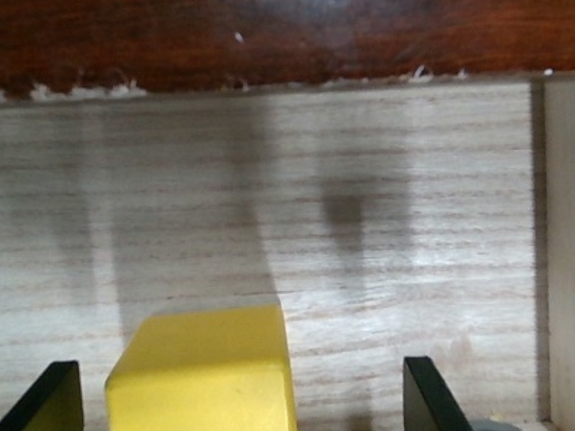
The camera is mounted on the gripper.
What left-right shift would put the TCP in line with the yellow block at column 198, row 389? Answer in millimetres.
10 millimetres to the left
